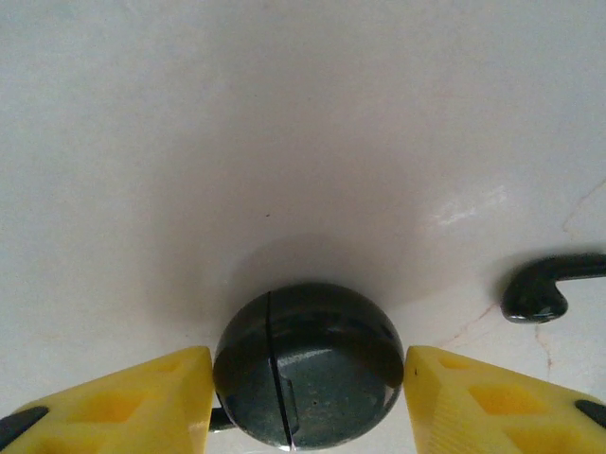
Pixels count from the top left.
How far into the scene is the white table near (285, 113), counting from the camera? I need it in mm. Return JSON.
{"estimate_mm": 81}
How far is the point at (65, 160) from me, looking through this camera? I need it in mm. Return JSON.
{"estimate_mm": 82}
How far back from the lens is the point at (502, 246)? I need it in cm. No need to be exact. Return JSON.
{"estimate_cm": 10}
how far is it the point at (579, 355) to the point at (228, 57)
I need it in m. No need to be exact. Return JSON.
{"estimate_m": 0.14}
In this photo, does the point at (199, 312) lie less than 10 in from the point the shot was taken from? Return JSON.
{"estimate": true}
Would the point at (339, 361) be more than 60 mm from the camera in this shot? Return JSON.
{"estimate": true}
